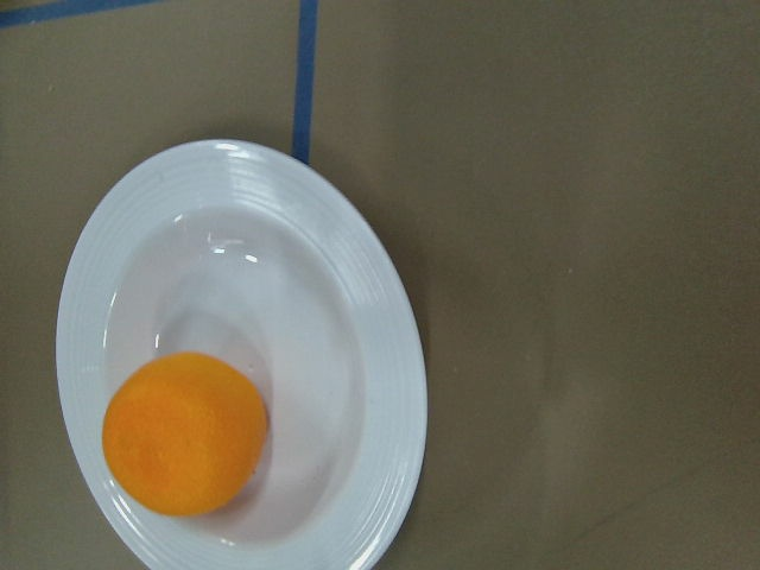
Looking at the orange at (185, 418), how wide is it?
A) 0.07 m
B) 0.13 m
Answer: A
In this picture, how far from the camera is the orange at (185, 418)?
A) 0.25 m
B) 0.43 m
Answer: A
